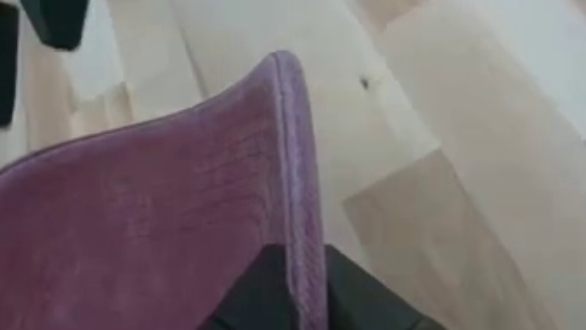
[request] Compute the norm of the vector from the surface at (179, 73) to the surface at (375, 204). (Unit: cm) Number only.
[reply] 14.9
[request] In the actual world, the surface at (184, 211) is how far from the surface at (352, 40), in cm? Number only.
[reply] 14.4
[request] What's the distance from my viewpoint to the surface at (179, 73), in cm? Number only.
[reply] 32.4
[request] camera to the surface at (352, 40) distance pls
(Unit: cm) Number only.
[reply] 28.2
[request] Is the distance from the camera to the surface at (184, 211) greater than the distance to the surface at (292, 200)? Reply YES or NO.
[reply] YES
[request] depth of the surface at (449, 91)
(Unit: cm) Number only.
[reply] 24.8
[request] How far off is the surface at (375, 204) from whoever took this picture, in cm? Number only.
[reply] 23.8
